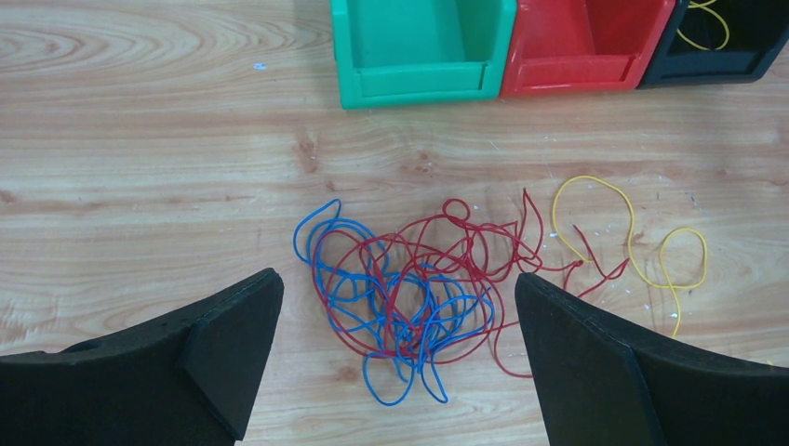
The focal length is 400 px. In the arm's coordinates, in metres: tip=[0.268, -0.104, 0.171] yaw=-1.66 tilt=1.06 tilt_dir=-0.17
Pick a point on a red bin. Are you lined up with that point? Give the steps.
Red bin: pixel (577, 73)
Going straight down, the gripper lands at: (372, 287)
Offset right in the image ≈ 0.151 m
Offset up in the image ≈ 0.167 m
Image right, in the arm's axes = (cos(yaw), sin(yaw)) = (cos(-1.66), sin(-1.66)) = (-0.089, -0.996)
Image up, in the arm's axes = (-sin(yaw), cos(yaw)) = (0.996, -0.089)
Move = offset right × image right + offset up × image up = 0.151 × (-0.089, -0.996) + 0.167 × (0.996, -0.089) = (0.153, -0.165) m
New position = tip + move = (0.268, -0.104) + (0.153, -0.165) = (0.421, -0.269) m
Length of the move = √(0.153² + (-0.165)²) = 0.225 m
Lined up (within 0.02 m)? 0.225 ≥ 0.02, so no
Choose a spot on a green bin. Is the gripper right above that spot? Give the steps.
Green bin: pixel (419, 85)
Going straight down, the gripper lands at: (372, 287)
Offset right in the image ≈ 0.027 m
Offset up in the image ≈ 0.146 m
Image right, in the arm's axes = (cos(yaw), sin(yaw)) = (cos(-1.66), sin(-1.66)) = (-0.089, -0.996)
Image up, in the arm's axes = (-sin(yaw), cos(yaw)) = (0.996, -0.089)
Move = offset right × image right + offset up × image up = 0.027 × (-0.089, -0.996) + 0.146 × (0.996, -0.089) = (0.143, -0.040) m
New position = tip + move = (0.268, -0.104) + (0.143, -0.040) = (0.411, -0.144) m
Length of the move = √(0.143² + (-0.040)²) = 0.148 m
Lined up (within 0.02 m)? 0.148 ≥ 0.02, so no
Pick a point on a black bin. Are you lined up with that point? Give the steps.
Black bin: pixel (711, 63)
Going straight down, the gripper lands at: (372, 287)
Offset right in the image ≈ 0.270 m
Offset up in the image ≈ 0.188 m
Image right, in the arm's axes = (cos(yaw), sin(yaw)) = (cos(-1.66), sin(-1.66)) = (-0.089, -0.996)
Image up, in the arm's axes = (-sin(yaw), cos(yaw)) = (0.996, -0.089)
Move = offset right × image right + offset up × image up = 0.270 × (-0.089, -0.996) + 0.188 × (0.996, -0.089) = (0.163, -0.286) m
New position = tip + move = (0.268, -0.104) + (0.163, -0.286) = (0.431, -0.390) m
Length of the move = √(0.163² + (-0.286)²) = 0.329 m
Lined up (within 0.02 m)? 0.329 ≥ 0.02, so no
